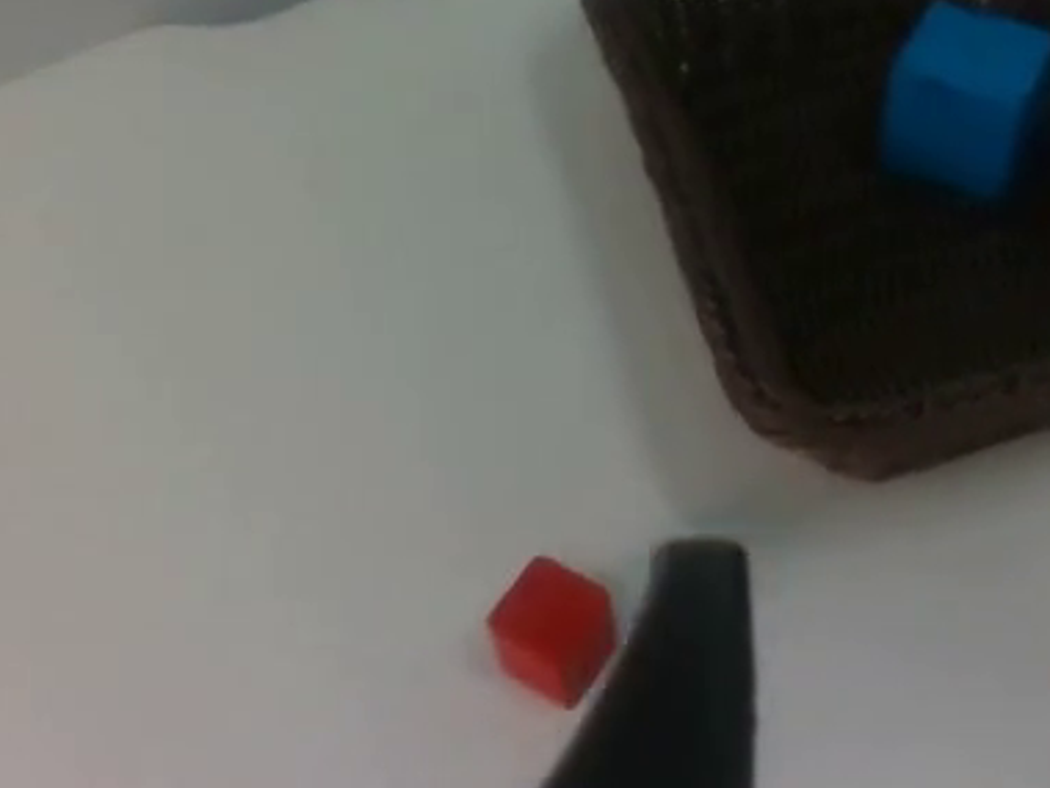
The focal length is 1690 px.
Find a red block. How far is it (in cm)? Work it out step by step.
Pixel: (554, 634)
Opposite edges: (521, 679), (588, 578)
Apparent span = √((588 − 521)² + (679 − 578)²) = 121 px
Real span ≈ 3.6 cm
Depth = focal length × real span / apparent span = 1690 × 3.6 / 121 = 50.3 cm
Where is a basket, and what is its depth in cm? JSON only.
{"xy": [899, 324], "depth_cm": 61.4}
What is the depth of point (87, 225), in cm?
70.2
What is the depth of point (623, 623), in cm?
54.8
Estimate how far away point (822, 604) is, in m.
0.547
